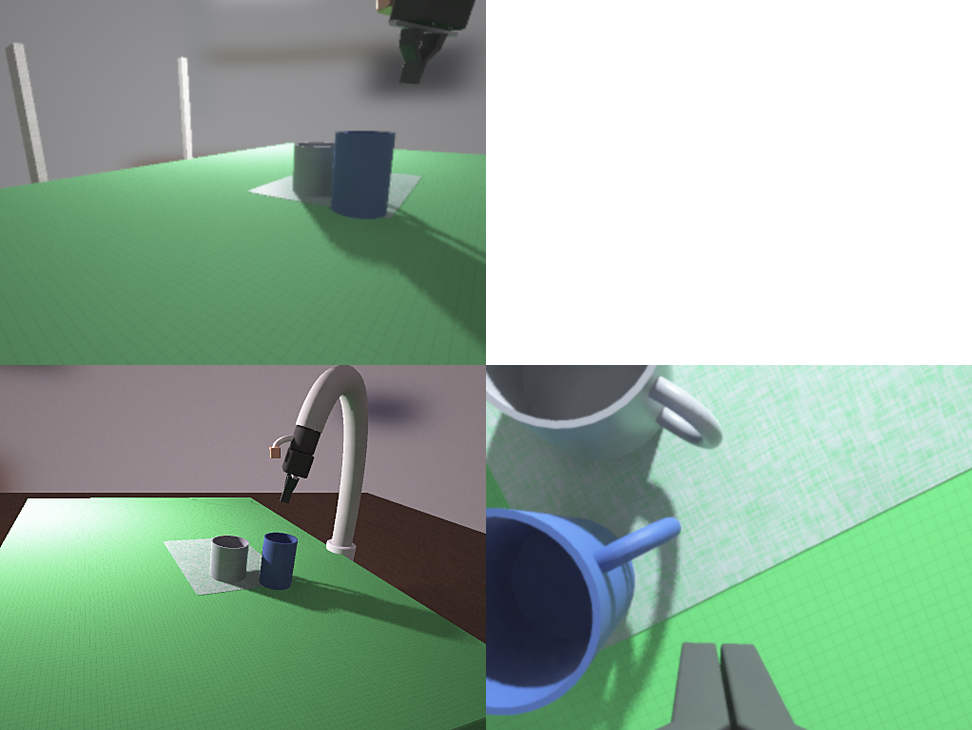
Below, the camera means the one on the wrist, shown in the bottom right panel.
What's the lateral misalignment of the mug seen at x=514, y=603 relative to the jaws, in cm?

10.7 to the left

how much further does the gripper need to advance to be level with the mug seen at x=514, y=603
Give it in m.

0.171

